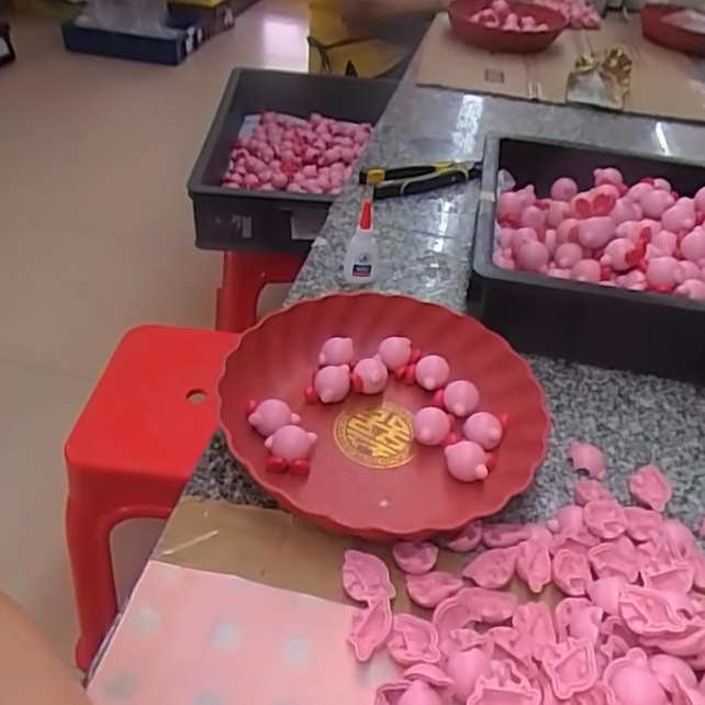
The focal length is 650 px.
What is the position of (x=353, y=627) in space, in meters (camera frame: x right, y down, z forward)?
(0.000, 0.163, 0.385)

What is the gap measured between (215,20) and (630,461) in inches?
103.09

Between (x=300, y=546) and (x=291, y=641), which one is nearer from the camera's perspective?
(x=291, y=641)

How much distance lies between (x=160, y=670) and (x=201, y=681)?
2.4cm

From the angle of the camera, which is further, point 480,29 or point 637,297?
point 480,29

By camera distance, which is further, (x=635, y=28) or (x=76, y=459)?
(x=635, y=28)

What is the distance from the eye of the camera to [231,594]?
1.310 feet

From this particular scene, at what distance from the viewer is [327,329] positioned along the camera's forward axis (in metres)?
0.571

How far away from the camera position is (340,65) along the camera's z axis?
4.883 feet

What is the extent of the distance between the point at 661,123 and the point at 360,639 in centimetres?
98.1

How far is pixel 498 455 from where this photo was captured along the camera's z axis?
0.496 m

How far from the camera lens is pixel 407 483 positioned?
0.481 metres

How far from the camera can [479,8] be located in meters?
1.225

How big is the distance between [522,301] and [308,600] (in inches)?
12.06

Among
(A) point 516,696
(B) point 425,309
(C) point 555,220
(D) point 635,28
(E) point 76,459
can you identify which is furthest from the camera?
(D) point 635,28

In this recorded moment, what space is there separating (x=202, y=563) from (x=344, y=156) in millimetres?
1017

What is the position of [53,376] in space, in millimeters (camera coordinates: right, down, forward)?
(-783, 62, 1704)

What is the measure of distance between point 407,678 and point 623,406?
0.319 metres

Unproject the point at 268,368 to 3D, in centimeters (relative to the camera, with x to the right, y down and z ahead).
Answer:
(-6.9, 1.3, 53.1)

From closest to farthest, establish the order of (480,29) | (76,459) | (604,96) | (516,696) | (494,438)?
(516,696)
(494,438)
(76,459)
(604,96)
(480,29)

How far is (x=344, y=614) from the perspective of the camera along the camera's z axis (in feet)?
1.290

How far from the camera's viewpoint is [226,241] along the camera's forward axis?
1089 mm

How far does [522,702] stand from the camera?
34.0 cm
